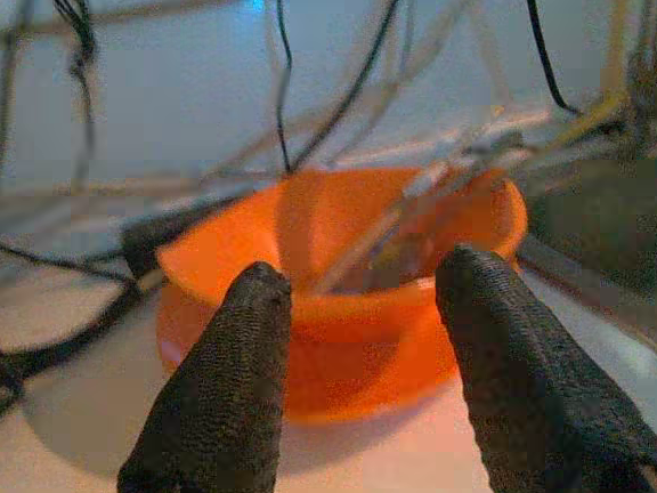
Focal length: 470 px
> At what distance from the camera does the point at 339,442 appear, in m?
0.203 m
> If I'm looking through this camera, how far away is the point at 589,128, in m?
0.509 m
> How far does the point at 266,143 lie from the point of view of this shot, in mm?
424 mm
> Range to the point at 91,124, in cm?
38.9 cm
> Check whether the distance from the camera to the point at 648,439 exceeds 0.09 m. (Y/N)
N
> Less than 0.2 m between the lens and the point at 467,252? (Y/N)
Y
